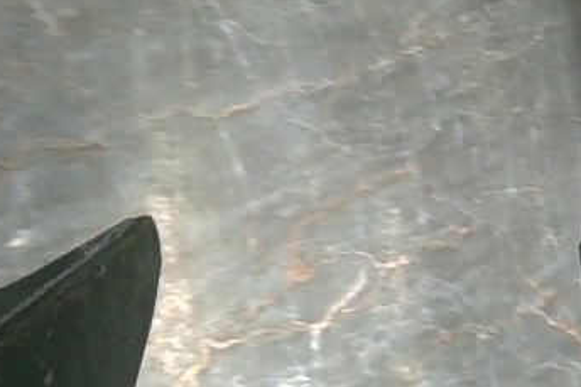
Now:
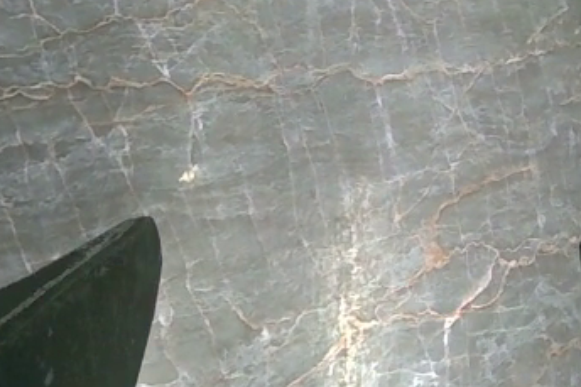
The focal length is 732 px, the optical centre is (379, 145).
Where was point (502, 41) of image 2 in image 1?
[369, 47]
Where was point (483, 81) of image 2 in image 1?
[347, 93]
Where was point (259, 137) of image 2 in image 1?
[91, 193]
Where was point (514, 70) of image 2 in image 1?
[385, 74]
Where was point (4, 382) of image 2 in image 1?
on the gripper
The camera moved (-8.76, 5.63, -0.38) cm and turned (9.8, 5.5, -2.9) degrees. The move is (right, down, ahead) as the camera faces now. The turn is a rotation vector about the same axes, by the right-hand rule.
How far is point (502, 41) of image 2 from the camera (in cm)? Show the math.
Same point in image 1: (369, 47)
Lens distortion: small
Without the rotation = (369, 47) rotated by (-9.8, -5.5, 2.9) degrees = (300, 170)
Shift in x = 300 − 502 = -202 px
Pixels from centre = 300 − 379 = -79 px
Depth = (focal length × move right − pixels from centre × move ahead) ÷ shift = (732 × (-8.76) − (-79) × (-0.38)) ÷ (-202) = (-6412.32 − 30.02) ÷ (-202) = -6442.34 ÷ (-202) = 31.9 cm
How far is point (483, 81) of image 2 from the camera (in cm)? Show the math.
Same point in image 1: (347, 93)
Lens distortion: small
Without the rotation = (347, 93) rotated by (-9.8, -5.5, 2.9) degrees = (275, 215)
Shift in x = 275 − 483 = -208 px
Pixels from centre = 275 − 379 = -104 px
Depth = (focal length × move right − pixels from centre × move ahead) ÷ shift = (732 × (-8.76) − (-104) × (-0.38)) ÷ (-208) = (-6412.32 − 39.52) ÷ (-208) = -6451.84 ÷ (-208) = 31.0 cm
